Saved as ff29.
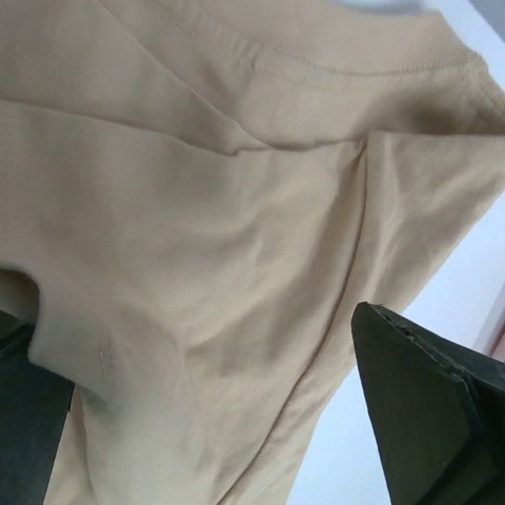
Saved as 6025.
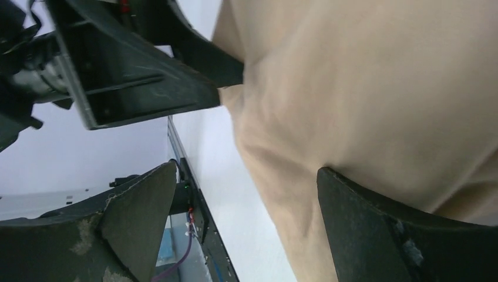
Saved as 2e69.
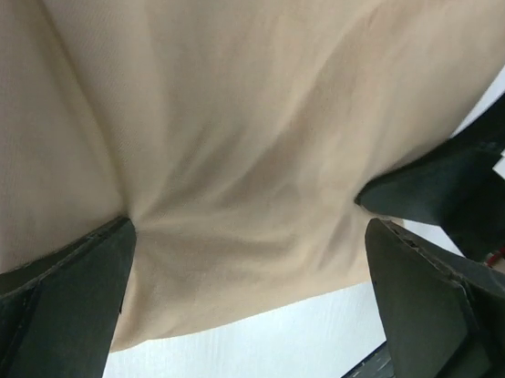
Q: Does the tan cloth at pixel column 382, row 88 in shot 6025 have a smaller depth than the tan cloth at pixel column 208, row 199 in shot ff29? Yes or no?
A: yes
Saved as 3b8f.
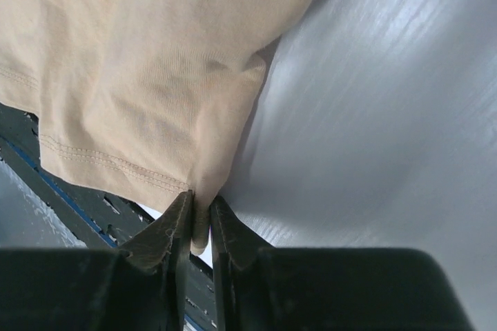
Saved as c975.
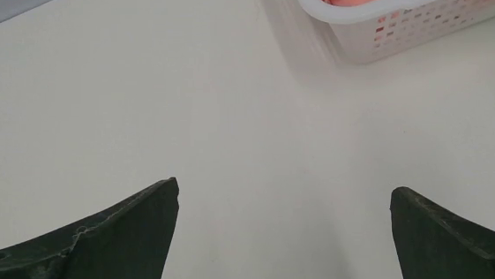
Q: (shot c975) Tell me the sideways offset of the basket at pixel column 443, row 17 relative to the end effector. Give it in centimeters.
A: right 13.2 centimeters
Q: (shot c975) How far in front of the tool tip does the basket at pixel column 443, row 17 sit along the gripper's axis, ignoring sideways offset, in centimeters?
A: approximately 20.9 centimeters
